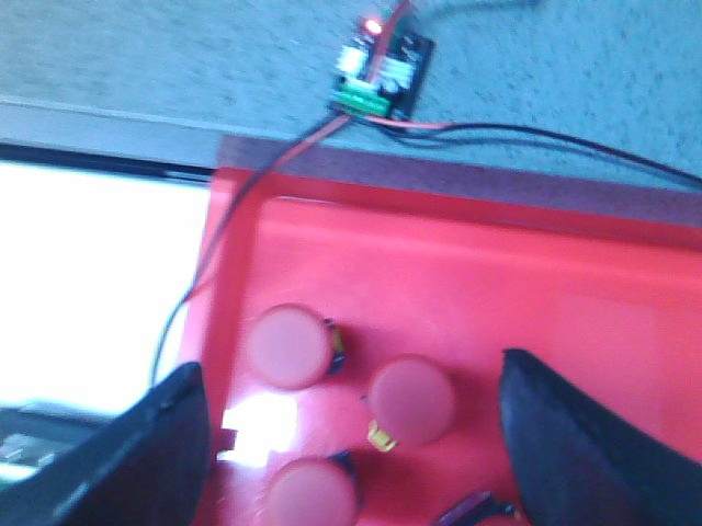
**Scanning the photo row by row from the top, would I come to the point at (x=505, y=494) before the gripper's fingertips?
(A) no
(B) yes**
(A) no

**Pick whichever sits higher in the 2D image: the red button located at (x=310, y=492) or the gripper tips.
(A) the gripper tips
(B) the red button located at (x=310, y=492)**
(A) the gripper tips

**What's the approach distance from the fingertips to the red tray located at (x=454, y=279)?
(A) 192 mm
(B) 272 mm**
(A) 192 mm

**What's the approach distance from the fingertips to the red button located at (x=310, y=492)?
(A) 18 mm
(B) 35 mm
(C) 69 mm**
(C) 69 mm

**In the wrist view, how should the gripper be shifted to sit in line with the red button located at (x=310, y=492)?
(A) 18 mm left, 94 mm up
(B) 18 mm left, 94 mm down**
(B) 18 mm left, 94 mm down

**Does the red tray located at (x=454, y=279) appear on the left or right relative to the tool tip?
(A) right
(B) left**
(A) right

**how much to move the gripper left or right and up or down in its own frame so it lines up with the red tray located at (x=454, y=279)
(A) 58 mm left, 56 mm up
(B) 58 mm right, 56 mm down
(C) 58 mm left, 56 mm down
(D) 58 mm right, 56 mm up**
(B) 58 mm right, 56 mm down

